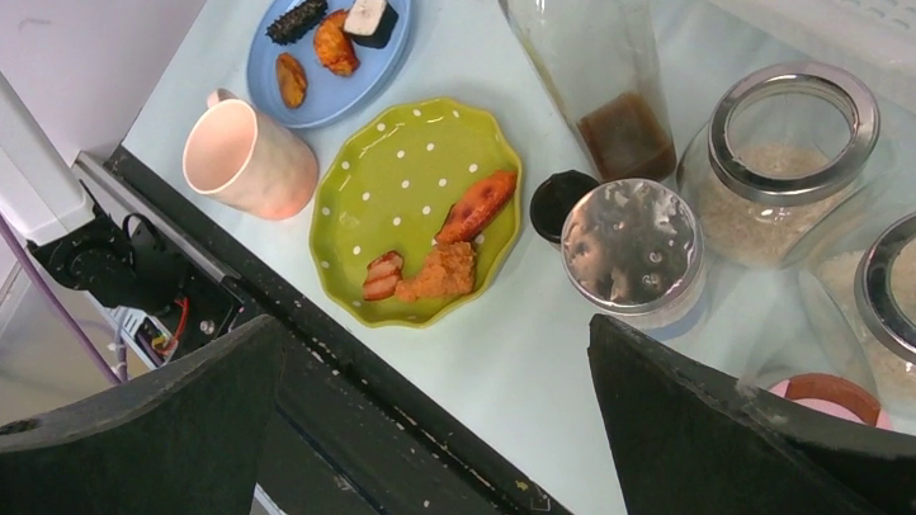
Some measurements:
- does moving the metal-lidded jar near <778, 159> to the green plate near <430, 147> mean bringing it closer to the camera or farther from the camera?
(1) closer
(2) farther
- (2)
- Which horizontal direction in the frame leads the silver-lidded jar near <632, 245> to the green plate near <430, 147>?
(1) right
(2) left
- (2)
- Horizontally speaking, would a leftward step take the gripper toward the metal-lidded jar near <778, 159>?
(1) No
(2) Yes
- (1)
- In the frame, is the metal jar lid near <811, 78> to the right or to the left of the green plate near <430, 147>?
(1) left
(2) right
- (2)
